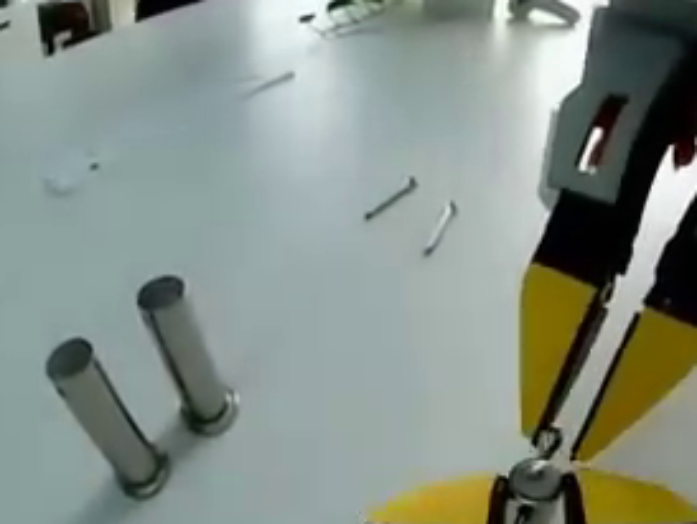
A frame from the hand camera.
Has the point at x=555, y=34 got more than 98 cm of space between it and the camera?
No

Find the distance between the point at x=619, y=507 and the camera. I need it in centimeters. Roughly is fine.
~8 cm

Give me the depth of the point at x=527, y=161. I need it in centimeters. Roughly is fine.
~38 cm

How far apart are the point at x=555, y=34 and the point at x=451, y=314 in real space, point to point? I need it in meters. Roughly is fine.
~0.64 m

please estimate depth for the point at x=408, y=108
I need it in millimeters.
~475 mm

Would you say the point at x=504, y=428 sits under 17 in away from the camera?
Yes

